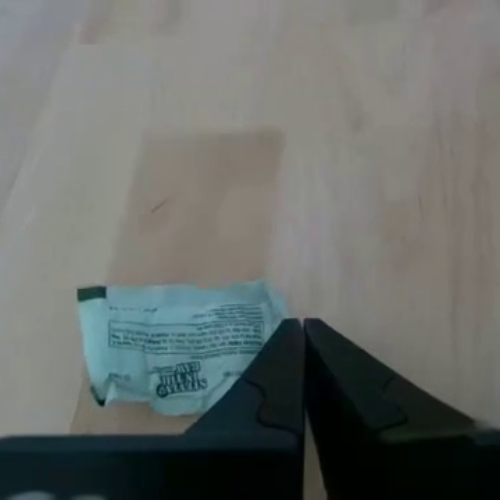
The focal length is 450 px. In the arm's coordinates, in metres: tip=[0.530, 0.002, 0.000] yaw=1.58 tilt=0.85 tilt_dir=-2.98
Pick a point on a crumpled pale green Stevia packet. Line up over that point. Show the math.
Crumpled pale green Stevia packet: at (178, 346)
Spot straight below the gripper: (298, 333)
Gap right in the picture ≈ -0.027 m
Gap up in the picture ≈ -0.005 m
Picture right, in the arm's axes = (cos(yaw), sin(yaw)) = (cos(1.58), sin(1.58)) = (-0.009, 1.000)
Picture up, in the arm's axes = (-sin(yaw), cos(yaw)) = (-1.000, -0.009)
Move = gap right × picture right + gap up × picture up = -0.027 × (-0.009, 1.000) + (-0.005) × (-1.000, -0.009) = (0.005, -0.027) m
Target = tip + move = (0.530, 0.002) + (0.005, -0.027) = (0.535, -0.025) m
Length of the move = √(0.005² + (-0.027)²) = 0.027 m
Lined up before the move (within 0.02 m)? 0.027 ≥ 0.02, so no
